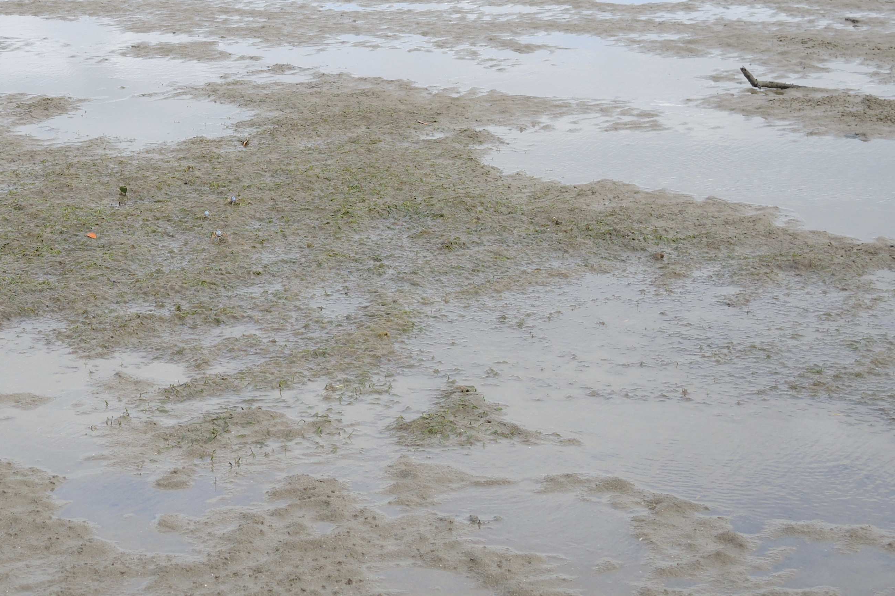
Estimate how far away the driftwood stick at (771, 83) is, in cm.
920.0
